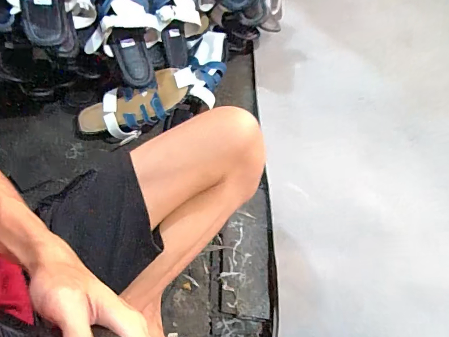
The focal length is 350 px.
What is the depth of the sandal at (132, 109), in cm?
68.7
